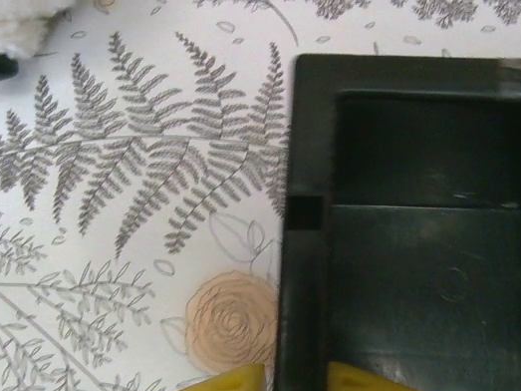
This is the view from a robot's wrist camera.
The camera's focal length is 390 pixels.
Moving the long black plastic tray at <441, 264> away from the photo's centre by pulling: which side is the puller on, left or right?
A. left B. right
B
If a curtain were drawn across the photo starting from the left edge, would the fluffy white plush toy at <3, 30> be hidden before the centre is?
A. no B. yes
B
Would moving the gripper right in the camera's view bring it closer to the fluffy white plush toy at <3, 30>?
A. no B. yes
A
